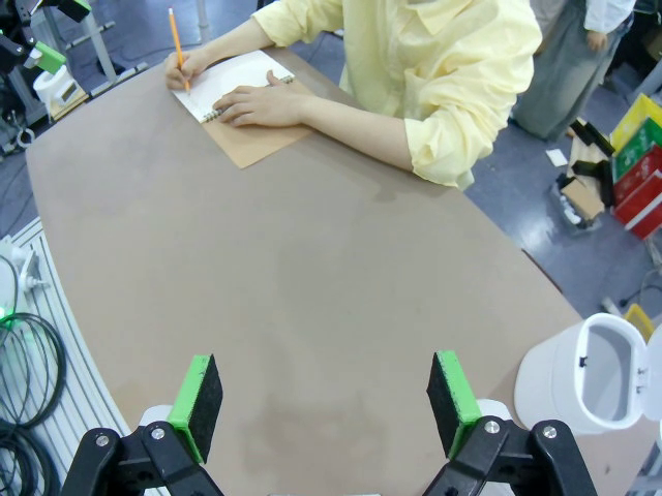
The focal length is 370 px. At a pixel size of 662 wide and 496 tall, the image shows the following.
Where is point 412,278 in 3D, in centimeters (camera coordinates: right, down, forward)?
(11.1, 2.9, 50.5)

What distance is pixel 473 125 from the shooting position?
0.53 m

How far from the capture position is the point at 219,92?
25.43 inches

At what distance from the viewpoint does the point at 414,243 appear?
0.53 m

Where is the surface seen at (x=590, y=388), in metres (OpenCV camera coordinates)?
(0.360, 0.182, 0.412)

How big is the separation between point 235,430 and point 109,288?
0.26 metres

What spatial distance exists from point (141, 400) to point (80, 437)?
245 millimetres

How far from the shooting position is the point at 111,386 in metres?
0.41

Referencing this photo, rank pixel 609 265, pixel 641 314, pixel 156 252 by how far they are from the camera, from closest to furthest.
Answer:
1. pixel 156 252
2. pixel 641 314
3. pixel 609 265

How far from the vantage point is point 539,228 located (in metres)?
1.67

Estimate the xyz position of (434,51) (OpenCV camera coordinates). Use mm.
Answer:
(178, -354, 561)

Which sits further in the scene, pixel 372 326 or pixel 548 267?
pixel 548 267

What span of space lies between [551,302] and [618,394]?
0.604 ft

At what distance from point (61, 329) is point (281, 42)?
0.73 metres

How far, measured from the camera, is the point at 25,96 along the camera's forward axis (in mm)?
1621

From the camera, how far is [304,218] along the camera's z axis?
0.54 meters

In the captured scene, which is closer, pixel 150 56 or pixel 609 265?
pixel 609 265

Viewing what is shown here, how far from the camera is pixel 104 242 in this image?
496 millimetres

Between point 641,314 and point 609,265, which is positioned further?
point 609,265

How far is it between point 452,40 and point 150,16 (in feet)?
9.94

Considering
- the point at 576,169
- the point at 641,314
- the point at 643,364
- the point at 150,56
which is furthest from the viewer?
the point at 150,56

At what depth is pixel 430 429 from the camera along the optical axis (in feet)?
1.37

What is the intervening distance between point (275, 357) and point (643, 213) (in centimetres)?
218.6
